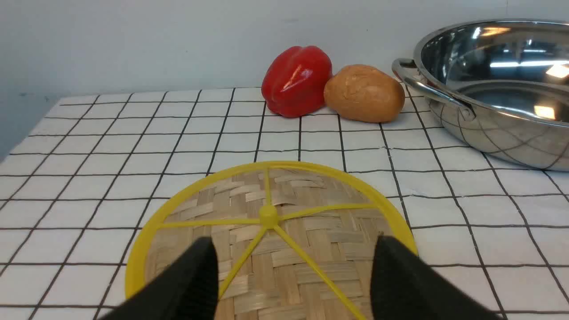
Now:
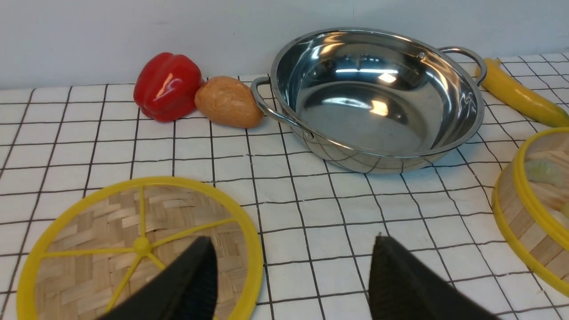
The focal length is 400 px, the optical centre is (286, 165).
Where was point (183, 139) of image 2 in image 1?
[309, 133]
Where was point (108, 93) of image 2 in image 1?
[235, 94]
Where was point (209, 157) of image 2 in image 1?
[338, 149]
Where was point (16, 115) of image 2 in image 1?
[149, 111]
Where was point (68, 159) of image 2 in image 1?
[193, 147]
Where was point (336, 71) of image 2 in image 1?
[491, 65]
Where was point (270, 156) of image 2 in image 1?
[412, 150]
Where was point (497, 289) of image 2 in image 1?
out of view
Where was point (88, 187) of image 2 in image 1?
[210, 171]
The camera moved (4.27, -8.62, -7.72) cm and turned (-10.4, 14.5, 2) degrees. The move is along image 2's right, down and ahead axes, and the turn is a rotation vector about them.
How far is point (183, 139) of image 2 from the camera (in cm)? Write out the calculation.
Match in image 1: (309, 133)
Lens distortion: small
With the camera's turn undone = (309, 133) rotated by (10.4, -14.5, -2) degrees = (203, 57)
Parallax in y = 57 - 139 = -82 px
Pixels from centre = 57 - 165 = -108 px
Depth = (focal length * move down - pixels from centre * move ahead) / parallax = (400 * (-8.62) - (-108) * (-7.72)) / (-82) = (-3448 - 833.76) / (-82) = -4281.76 / (-82) = 52.2 cm
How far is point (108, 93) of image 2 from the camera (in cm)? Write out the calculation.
Match in image 1: (235, 94)
Lens distortion: small
With the camera's turn undone = (235, 94) rotated by (10.4, -14.5, -2) degrees = (116, 11)
Parallax in y = 11 - 93 = -82 px
Pixels from centre = 11 - 165 = -154 px
Depth = (focal length * move down - pixels from centre * move ahead) / parallax = (400 * (-8.62) - (-154) * (-7.72)) / (-82) = (-3448 - 1188.88) / (-82) = -4636.88 / (-82) = 56.5 cm
